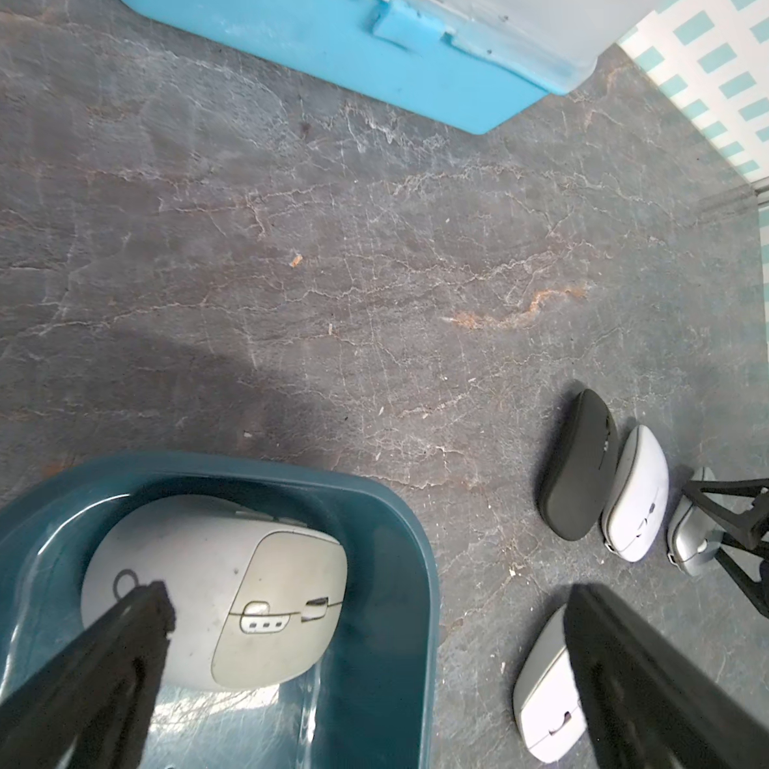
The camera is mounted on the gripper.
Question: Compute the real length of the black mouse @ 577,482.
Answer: 10.4 cm

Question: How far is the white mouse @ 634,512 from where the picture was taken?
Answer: 35.0 cm

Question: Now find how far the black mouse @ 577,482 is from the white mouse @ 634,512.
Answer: 7.8 cm

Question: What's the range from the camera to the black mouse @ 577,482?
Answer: 31.5 cm

